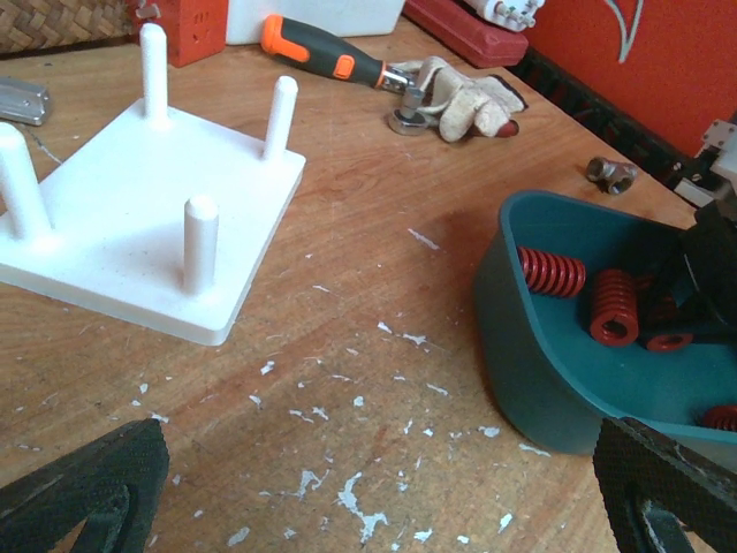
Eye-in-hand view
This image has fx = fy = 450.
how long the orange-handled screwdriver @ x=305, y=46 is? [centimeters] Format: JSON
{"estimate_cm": 14.8}
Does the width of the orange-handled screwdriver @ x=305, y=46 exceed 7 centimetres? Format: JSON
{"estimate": false}
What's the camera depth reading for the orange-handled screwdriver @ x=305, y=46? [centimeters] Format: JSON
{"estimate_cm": 40.8}
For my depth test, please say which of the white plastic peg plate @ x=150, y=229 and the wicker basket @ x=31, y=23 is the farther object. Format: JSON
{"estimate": "wicker basket"}
